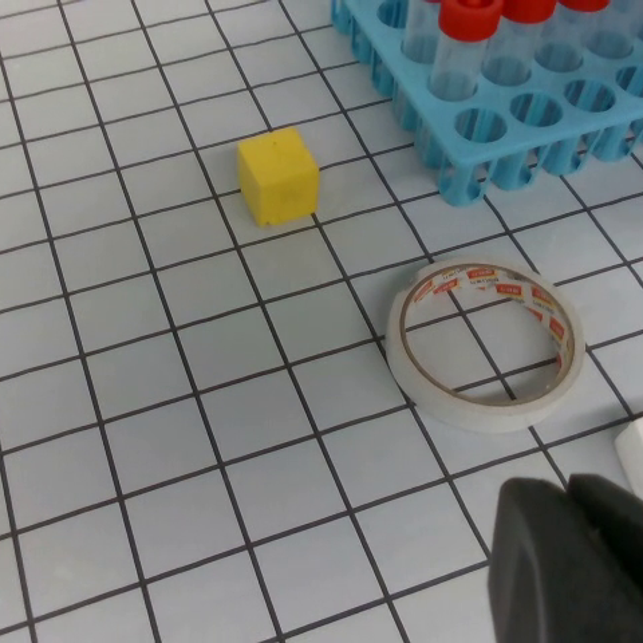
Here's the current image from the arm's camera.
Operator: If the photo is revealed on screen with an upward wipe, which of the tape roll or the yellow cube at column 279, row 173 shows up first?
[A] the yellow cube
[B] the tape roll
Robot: [B] the tape roll
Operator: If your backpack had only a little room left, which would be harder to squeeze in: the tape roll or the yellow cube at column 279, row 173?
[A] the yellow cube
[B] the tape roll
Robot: [B] the tape roll
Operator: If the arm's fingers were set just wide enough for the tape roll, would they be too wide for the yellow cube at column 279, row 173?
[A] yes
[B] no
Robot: [A] yes
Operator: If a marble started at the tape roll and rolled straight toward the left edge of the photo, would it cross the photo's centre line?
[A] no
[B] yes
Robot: [B] yes
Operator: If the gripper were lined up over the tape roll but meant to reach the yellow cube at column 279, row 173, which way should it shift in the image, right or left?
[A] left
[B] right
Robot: [A] left
